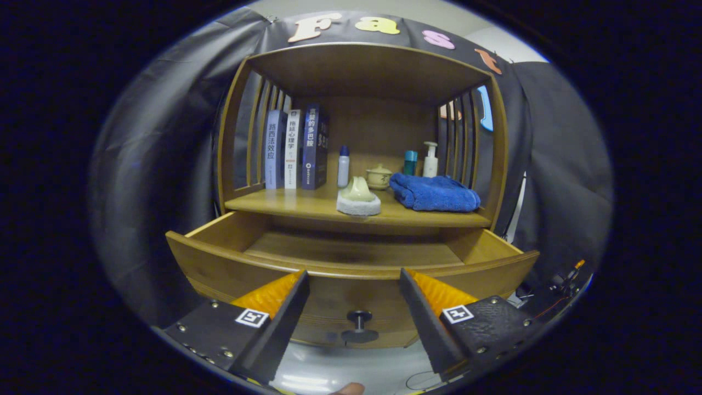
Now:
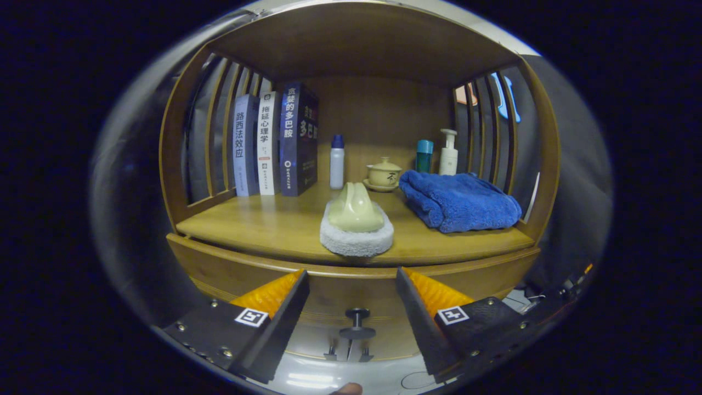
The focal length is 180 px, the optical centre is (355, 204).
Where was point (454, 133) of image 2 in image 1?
[435, 144]
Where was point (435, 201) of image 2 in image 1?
[409, 190]
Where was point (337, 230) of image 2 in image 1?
[347, 200]
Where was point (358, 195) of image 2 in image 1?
[360, 182]
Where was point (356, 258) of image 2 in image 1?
[358, 216]
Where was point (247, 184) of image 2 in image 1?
[275, 179]
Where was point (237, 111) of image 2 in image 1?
[270, 122]
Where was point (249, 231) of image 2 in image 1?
[287, 205]
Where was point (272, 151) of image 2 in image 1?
[297, 156]
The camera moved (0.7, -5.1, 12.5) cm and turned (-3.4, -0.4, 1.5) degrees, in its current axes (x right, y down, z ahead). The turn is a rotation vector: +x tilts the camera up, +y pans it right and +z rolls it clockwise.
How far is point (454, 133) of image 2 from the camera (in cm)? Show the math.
In image 1: (435, 144)
Lens distortion: too large to triangulate
Estimated depth ≈ 35.6 cm
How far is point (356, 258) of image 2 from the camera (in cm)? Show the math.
In image 1: (358, 216)
Lens distortion: too large to triangulate
Estimated depth ≈ 15.9 cm
